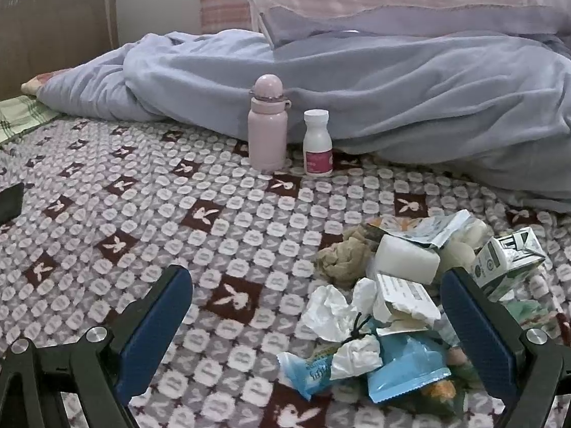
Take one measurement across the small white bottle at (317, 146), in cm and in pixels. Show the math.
True size ≈ 11.0 cm
Opposite edges: (317, 109), (317, 175)
Apparent size = 175 - 109 = 66 px
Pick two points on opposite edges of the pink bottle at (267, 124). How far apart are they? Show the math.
True size ≈ 6.8 cm
Opposite edges: (247, 122), (287, 126)
Apparent size = √((287 - 247)² + (126 - 122)²) = 40 px
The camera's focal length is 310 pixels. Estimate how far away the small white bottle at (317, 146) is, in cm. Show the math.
Distance from the camera = focal length × true size / apparent size = 310 × 11.0 / 66 = 51.7 cm
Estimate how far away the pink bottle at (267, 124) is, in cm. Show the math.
Distance from the camera = focal length × true size / apparent size = 310 × 6.8 / 40 = 52.7 cm
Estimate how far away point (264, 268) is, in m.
0.363
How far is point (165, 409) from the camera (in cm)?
19.5
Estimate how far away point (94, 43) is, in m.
1.398
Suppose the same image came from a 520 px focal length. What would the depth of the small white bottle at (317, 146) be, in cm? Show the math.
Distance from the camera = focal length × true size / apparent size = 520 × 11.0 / 66 = 86.7 cm
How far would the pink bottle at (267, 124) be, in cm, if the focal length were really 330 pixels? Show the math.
Distance from the camera = focal length × true size / apparent size = 330 × 6.8 / 40 = 56.1 cm
